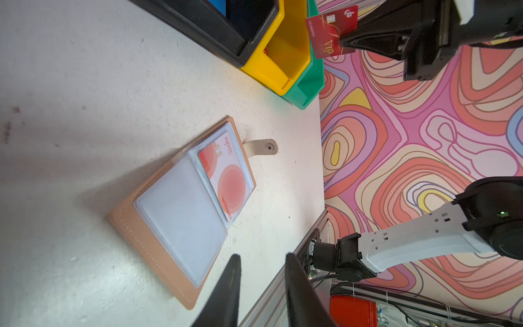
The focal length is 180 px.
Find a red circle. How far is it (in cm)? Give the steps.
Location: (229, 175)
Edges: (228, 213), (235, 165)
Size in the image = √((235 − 228)² + (213 − 165)²) = 49 px
Actual size ≈ 5.4 cm
Distance = focal length × actual size ÷ size in the image = 180 × 5.4 ÷ 49 = 19.8 cm
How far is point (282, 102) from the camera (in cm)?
39.1
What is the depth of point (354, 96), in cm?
71.7
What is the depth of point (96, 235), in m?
0.115
